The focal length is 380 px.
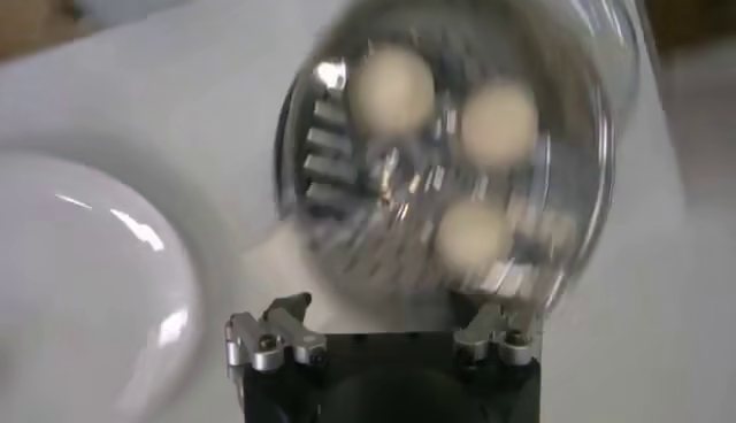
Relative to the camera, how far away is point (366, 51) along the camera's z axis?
0.333m

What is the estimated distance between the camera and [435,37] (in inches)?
13.93

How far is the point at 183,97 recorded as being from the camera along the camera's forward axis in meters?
0.426

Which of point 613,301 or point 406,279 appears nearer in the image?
point 406,279

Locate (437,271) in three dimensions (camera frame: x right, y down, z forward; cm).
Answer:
(6.7, 5.4, 38.0)

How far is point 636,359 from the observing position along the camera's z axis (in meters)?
0.697

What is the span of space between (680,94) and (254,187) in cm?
77.0

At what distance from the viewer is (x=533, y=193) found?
1.329 ft

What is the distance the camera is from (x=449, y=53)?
0.362 m

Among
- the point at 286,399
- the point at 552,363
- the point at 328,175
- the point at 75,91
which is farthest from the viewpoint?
the point at 552,363

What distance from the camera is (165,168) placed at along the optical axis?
1.400 feet

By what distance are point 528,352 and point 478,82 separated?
0.299m

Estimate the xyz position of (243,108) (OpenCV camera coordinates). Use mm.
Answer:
(-151, -130, 448)

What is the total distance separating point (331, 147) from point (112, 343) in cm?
33.4

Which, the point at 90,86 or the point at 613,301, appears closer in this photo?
the point at 90,86

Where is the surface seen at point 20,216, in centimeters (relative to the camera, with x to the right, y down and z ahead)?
(-35.6, -0.2, 38.1)

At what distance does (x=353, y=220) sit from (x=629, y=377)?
671 mm

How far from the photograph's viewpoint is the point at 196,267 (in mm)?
444

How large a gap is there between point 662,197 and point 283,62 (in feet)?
2.303

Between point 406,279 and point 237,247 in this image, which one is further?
point 237,247

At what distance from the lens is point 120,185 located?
1.278 ft

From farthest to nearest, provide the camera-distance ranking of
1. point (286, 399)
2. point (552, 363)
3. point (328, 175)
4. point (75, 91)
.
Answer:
point (552, 363)
point (75, 91)
point (328, 175)
point (286, 399)

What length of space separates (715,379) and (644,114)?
1.878 feet
